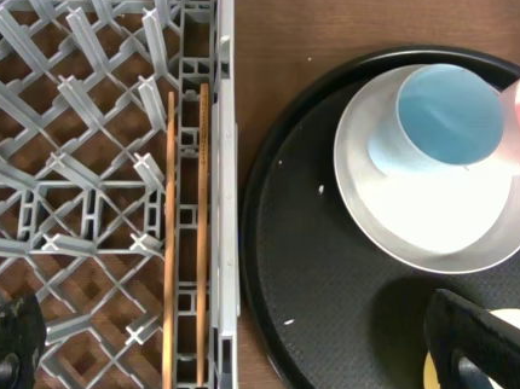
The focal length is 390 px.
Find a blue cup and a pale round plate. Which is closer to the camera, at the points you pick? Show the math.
Blue cup: pixel (437, 135), depth: about 28.7 cm
Pale round plate: pixel (450, 221), depth: about 34.4 cm
Depths: 28.7 < 34.4
Answer: blue cup
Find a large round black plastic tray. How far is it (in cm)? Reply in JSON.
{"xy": [338, 300], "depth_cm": 32.4}
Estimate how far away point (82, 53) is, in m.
0.359
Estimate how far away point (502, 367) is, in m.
0.070
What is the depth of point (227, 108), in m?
0.253
